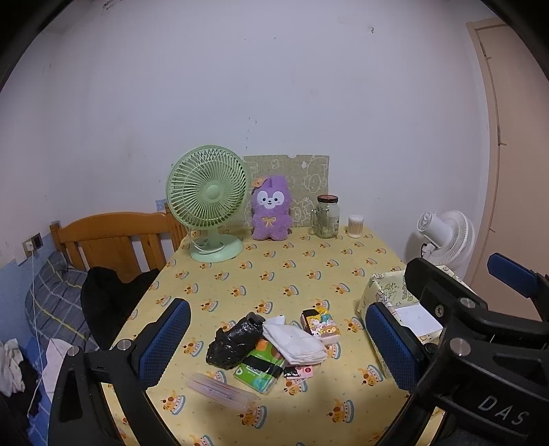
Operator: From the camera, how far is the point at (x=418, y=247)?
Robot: 35.6 inches
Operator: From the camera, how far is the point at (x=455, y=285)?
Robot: 2.5 inches
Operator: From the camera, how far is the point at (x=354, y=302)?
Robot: 16.4 inches
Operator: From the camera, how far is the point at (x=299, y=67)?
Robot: 22.7 inches
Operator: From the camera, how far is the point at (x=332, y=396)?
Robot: 9.0 inches
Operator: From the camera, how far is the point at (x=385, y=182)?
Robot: 30.3 inches
